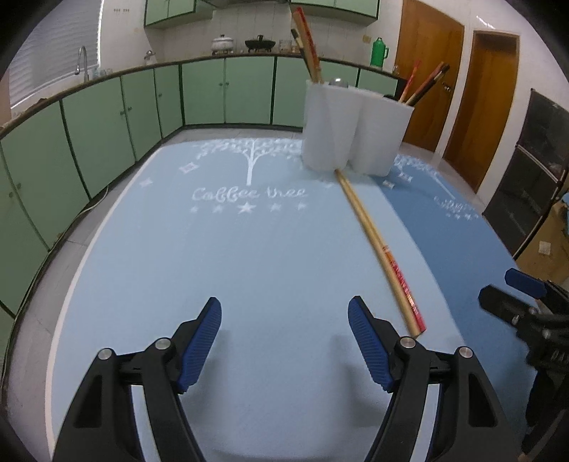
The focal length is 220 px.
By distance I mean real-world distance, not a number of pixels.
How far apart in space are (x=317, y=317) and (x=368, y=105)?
0.250 m

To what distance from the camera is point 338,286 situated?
0.162 metres

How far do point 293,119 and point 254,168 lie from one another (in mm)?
1850

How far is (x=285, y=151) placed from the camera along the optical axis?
322 mm

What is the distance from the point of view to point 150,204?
0.700 ft

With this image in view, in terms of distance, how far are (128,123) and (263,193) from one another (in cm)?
153.6

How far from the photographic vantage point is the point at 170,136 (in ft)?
5.618

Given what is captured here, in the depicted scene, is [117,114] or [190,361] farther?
[117,114]

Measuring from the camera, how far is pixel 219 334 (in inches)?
5.05

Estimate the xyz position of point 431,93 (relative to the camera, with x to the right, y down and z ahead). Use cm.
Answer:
(175.8, -176.1, 169.0)

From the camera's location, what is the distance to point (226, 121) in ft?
6.071

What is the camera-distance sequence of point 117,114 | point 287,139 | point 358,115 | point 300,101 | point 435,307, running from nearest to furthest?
point 435,307 → point 358,115 → point 287,139 → point 117,114 → point 300,101

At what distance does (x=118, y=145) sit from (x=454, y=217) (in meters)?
1.677

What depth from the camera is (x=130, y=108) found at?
101.1 cm

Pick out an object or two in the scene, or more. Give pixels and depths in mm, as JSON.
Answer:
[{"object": "white multi-compartment utensil holder", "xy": [356, 124], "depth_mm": 246}, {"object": "light blue mat", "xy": [213, 267], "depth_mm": 165}]

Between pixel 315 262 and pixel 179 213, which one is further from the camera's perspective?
pixel 179 213

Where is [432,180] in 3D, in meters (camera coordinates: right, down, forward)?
(0.279, -0.116, 0.329)

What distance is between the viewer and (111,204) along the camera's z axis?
99.0cm
